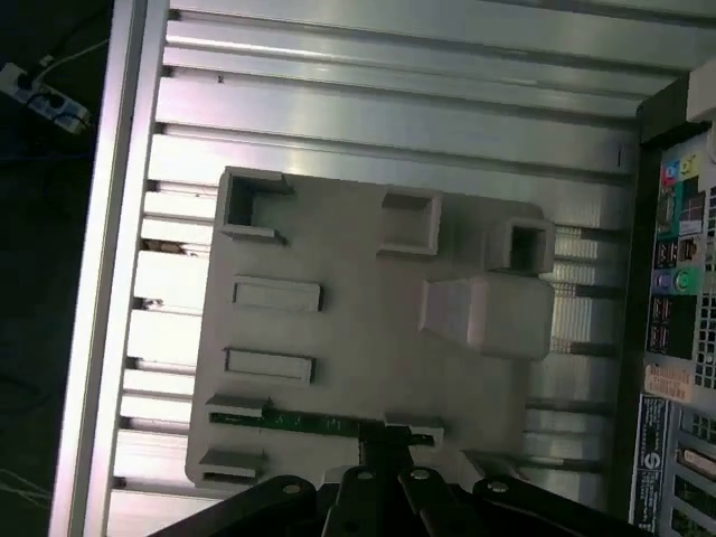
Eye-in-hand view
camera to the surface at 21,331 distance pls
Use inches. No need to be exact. Depth: 43 in.
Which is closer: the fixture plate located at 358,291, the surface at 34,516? Should be the fixture plate located at 358,291.
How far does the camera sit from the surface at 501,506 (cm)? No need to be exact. Approximately 11 cm.
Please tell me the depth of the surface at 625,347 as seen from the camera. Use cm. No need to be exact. It's about 28 cm away.
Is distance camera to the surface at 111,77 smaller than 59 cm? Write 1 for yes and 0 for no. 1
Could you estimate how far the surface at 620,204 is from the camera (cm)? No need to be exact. The depth is 30 cm.
